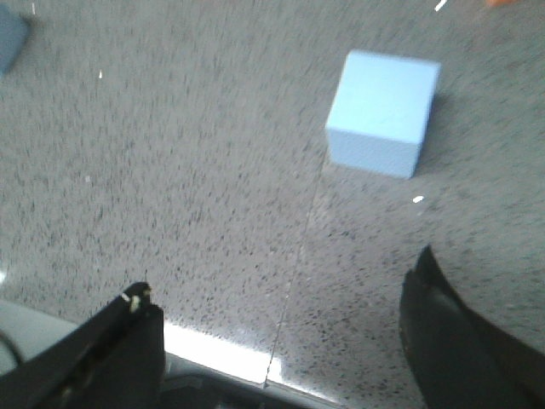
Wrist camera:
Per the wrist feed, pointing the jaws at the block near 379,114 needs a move up.
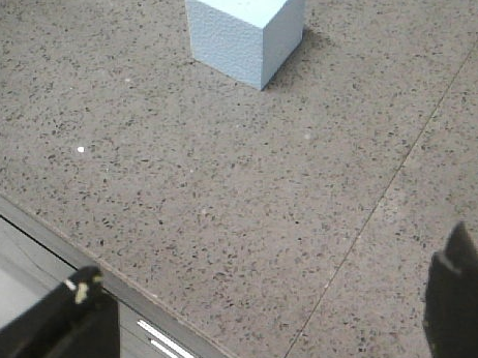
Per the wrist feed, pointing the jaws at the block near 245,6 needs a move up.
